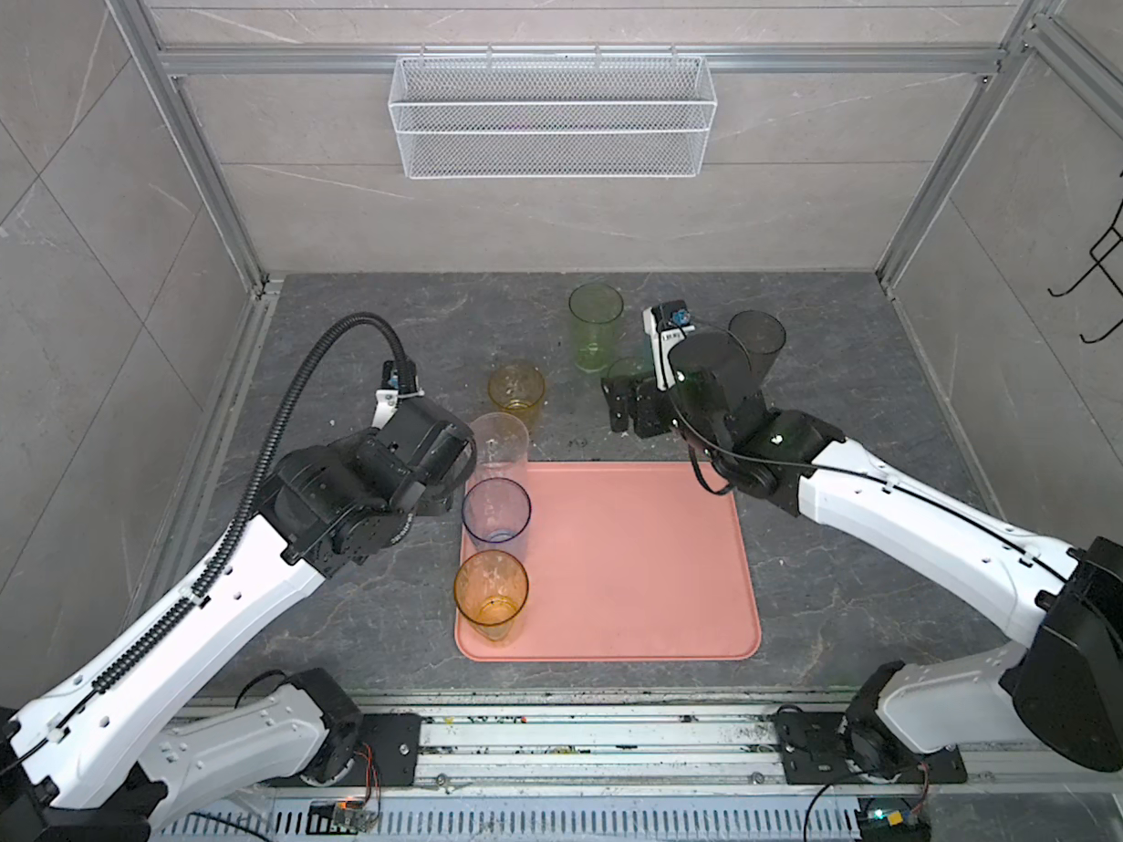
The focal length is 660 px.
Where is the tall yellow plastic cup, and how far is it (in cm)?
(493, 593), 83.7 cm
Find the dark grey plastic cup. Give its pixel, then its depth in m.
(756, 345), 0.942 m
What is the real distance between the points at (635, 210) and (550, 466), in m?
0.472
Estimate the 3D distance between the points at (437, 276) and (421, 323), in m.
0.126
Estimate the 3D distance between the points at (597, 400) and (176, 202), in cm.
72.2
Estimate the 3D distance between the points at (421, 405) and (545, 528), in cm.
45.9
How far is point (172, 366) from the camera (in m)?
1.008
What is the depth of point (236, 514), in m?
0.446
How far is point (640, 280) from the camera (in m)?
1.241
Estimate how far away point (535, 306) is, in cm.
119.3
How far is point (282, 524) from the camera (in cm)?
45.4
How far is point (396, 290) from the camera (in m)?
1.216
